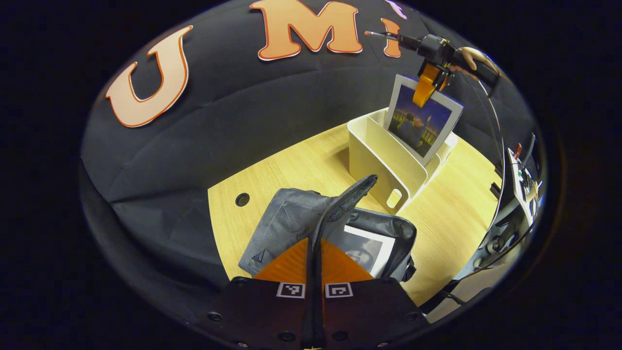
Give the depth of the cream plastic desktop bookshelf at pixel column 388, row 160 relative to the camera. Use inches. 16.2 in
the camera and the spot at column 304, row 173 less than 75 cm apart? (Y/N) Y
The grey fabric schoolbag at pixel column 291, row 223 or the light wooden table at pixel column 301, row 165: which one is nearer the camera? the grey fabric schoolbag
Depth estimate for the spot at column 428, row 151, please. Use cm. 27.1 cm
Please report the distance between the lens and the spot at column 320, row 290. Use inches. 2.6 in
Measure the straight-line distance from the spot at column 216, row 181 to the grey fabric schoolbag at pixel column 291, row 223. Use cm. 41.3 cm
